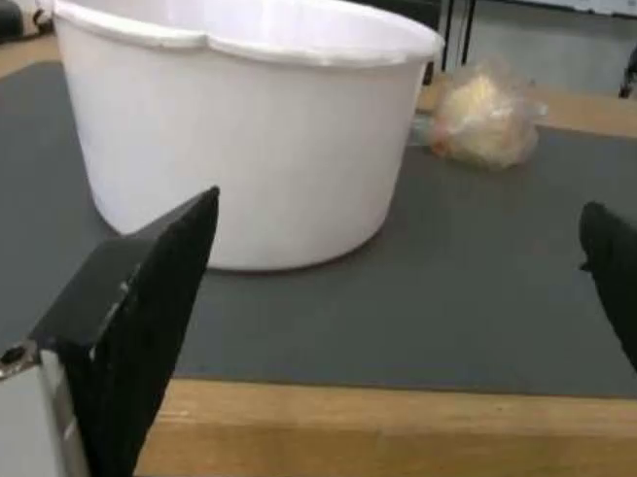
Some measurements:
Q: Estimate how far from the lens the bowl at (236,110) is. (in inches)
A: About 7.9in.
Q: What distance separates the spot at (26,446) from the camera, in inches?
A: About 2.6in.
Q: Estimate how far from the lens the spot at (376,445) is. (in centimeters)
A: About 19.5cm.
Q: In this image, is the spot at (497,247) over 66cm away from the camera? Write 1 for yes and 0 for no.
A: 0
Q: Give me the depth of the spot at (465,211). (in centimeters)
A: About 33.7cm.
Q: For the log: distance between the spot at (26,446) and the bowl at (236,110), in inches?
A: About 5.8in.
